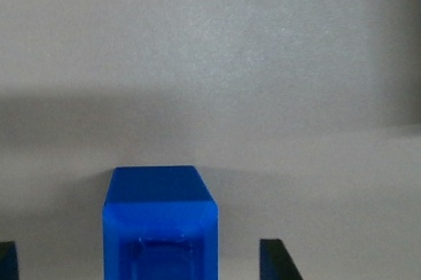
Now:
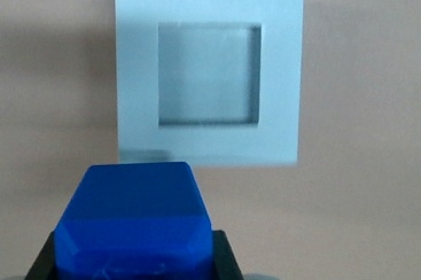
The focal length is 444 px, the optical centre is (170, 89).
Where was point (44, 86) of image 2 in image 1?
[337, 86]
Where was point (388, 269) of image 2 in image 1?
out of view
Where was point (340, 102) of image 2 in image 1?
out of view
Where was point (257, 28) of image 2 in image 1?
out of view
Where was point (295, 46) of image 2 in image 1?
out of view
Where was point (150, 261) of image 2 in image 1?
moved
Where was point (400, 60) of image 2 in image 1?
out of view
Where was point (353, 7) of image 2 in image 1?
out of view
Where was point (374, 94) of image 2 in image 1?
out of view
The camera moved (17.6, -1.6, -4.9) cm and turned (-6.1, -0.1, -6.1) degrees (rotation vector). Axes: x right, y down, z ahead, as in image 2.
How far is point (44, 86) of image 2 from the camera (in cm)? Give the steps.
In image 1: (337, 86)
Lens distortion: small
Without the rotation = (337, 86) rotated by (6.1, 0.1, 6.1) degrees = (340, 57)
Disparity in x = 340 - 44 = 296 px
Pixels from centre = 340 - 170 = 170 px
Depth = (focal length * move right - pixels from centre * move ahead) / disparity = (444 * 17.6 - 170 * (-4.9)) / 296 = (7814.4 - (-833)) / 296 = 8647.4 / 296 = 29.2 cm
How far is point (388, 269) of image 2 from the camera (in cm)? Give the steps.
In image 1: out of view, so can't triangulate
Depth ~ 31.5 cm
